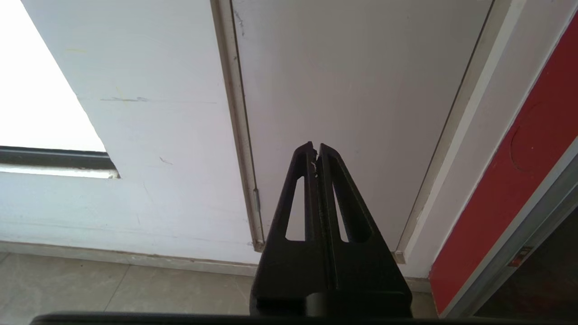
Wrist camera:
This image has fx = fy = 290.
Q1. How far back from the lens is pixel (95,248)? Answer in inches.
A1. 49.9 in.

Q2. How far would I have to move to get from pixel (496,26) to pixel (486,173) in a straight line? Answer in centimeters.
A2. 34.8 cm.

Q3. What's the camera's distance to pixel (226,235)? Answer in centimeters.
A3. 108.8 cm.

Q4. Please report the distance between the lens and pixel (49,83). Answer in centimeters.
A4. 81.5 cm.

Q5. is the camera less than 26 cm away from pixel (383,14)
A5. No.

